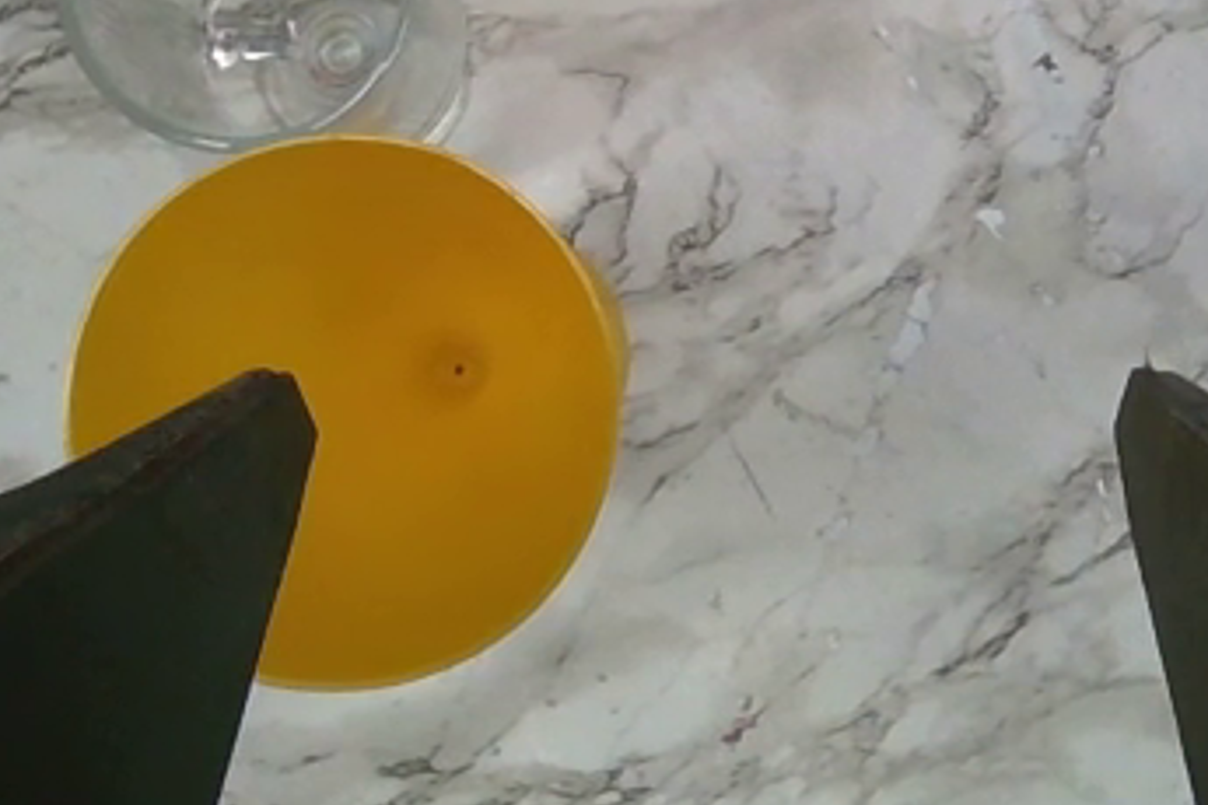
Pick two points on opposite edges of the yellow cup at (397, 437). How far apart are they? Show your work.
Actual span ≈ 8.3 cm
Edges: (185, 186), (538, 603)
Apparent span = sqrt((538 - 185)^2 + (603 - 186)^2) = 546 px
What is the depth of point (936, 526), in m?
0.38
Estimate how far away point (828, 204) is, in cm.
38.1
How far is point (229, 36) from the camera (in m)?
0.30
